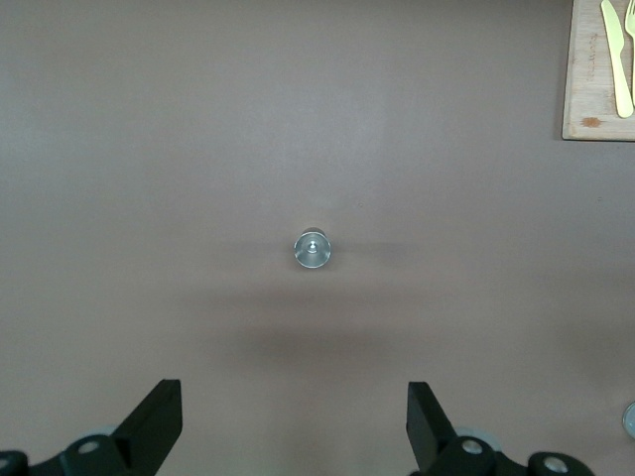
From where this photo was taken, how far away is point (131, 321)? Round it. Spell it out. Sixty-three centimetres.
what depth is point (57, 320) at
Round it. Spell it out. Sixty-three centimetres.
Not the pixel distance, the real one: how far is point (553, 234) from point (131, 321)? Round it. Spell it out. Seventy centimetres.
Find the distance between point (508, 362) and the camera. Round it. Spell it out. Sixty-five centimetres.
What's the z-distance of point (89, 266) from the camera? Round it. Spell it out. Sixty-two centimetres.
